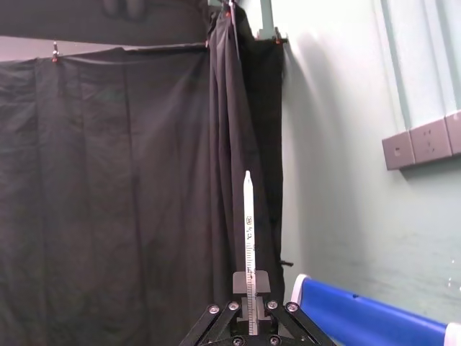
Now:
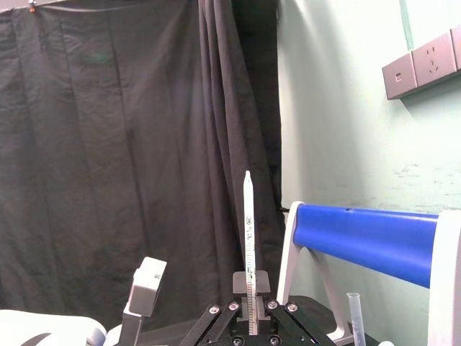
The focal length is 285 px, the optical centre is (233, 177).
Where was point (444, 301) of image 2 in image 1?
out of view
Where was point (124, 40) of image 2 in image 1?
[137, 91]
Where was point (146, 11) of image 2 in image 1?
[160, 66]
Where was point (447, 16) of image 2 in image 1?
[440, 104]
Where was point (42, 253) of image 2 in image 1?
[33, 297]
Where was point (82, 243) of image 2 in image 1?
[76, 288]
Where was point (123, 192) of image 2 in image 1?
[123, 238]
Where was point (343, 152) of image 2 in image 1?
[344, 212]
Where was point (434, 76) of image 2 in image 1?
[431, 156]
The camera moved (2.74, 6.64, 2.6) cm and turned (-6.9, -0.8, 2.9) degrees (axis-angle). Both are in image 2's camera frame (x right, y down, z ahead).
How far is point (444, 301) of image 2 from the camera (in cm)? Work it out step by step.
In image 1: out of view, so can't triangulate
Depth ≈ 24.2 cm
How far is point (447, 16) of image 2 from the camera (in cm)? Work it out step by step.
In image 1: (440, 104)
Lens distortion: small
Corrected for the turn = (440, 104) rotated by (6.9, 0.8, -2.9) degrees = (450, 54)
Parallax in y = 54 - 16 = 38 px
Pixels from centre = 54 - 177 = -123 px
Depth = (focal length · move down - pixels from centre · move ahead) / parallax = (285 · 6.64 - (-123) · 2.6) / 38 = (1892.4 - (-319.8)) / 38 = 2212.2 / 38 = 58.2 cm
